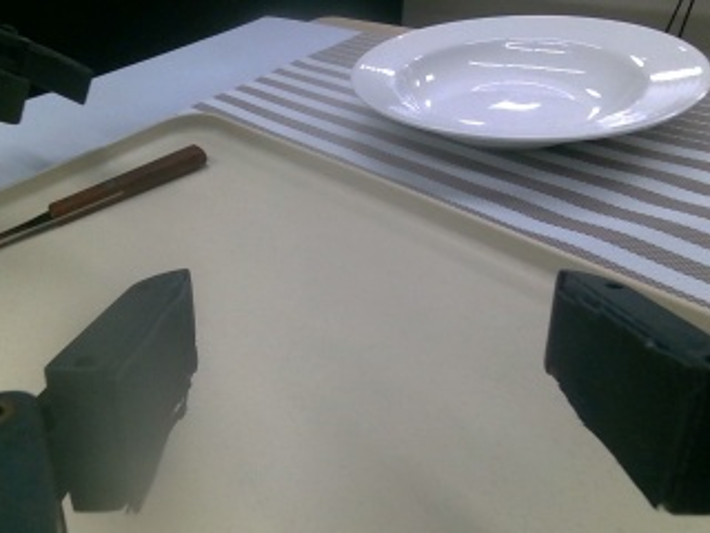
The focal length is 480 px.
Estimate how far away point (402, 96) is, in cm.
32.4
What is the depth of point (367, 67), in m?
0.336
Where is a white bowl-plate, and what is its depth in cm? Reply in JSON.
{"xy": [506, 83], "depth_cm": 34.6}
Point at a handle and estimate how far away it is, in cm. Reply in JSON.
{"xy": [183, 161], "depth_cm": 30.2}
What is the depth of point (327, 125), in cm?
34.5
